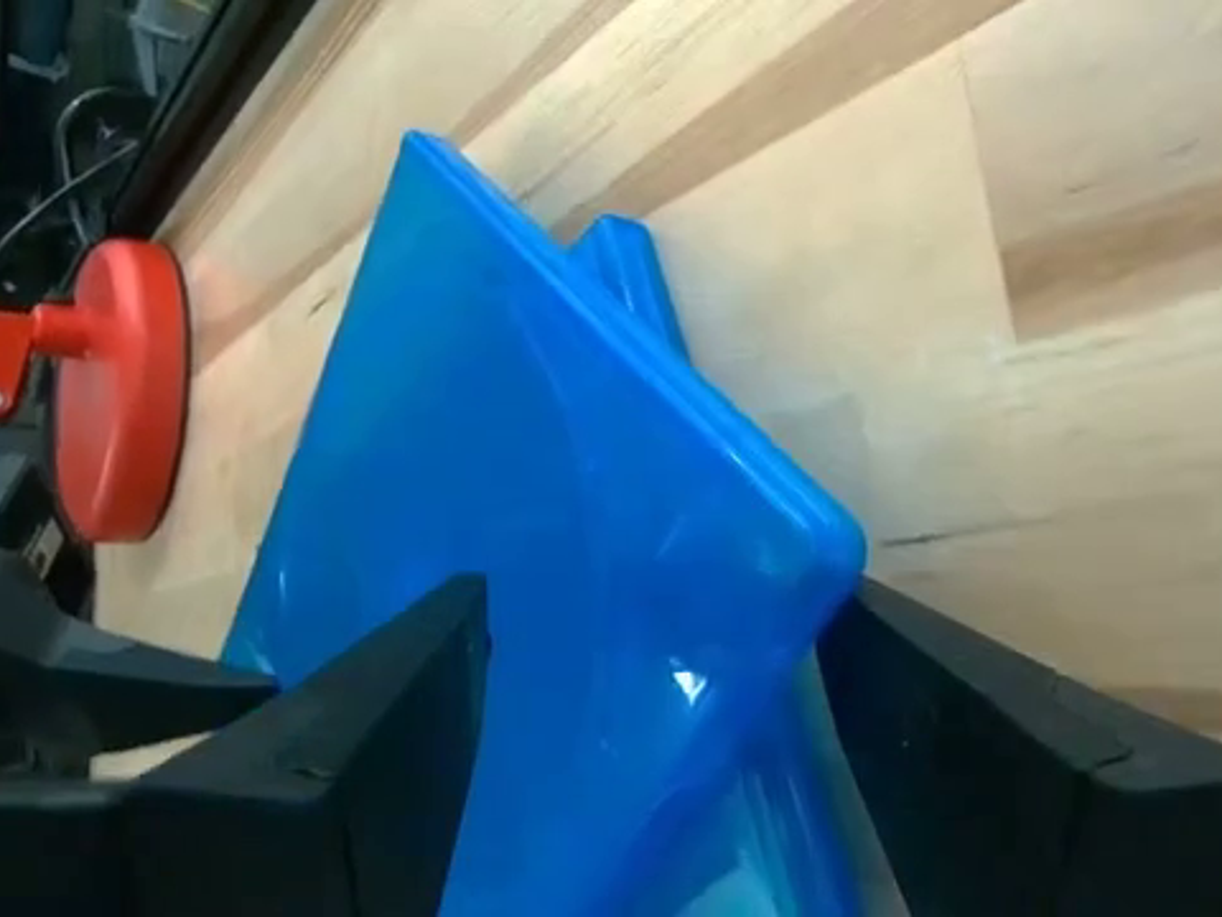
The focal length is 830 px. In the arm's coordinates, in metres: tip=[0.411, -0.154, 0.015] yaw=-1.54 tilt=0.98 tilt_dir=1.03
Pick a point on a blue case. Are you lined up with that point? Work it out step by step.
Blue case: at (525, 454)
Where the gripper would land, going straight down: (663, 598)
Offset right in the picture ≈ -0.025 m
Offset up in the picture ≈ 0.021 m
Picture right, in the arm's axes = (cos(yaw), sin(yaw)) = (cos(-1.54), sin(-1.54)) = (0.031, -1.000)
Picture up, in the arm's axes = (-sin(yaw), cos(yaw)) = (1.000, 0.031)
Move = offset right × picture right + offset up × picture up = -0.025 × (0.031, -1.000) + 0.021 × (1.000, 0.031) = (0.020, 0.026) m
Goal = tip + move = (0.411, -0.154) + (0.020, 0.026) = (0.431, -0.128) m
Distance to move = √(0.020² + 0.026²) = 0.033 m
Lined up (within 0.02 m)? 0.033 ≥ 0.02, so no
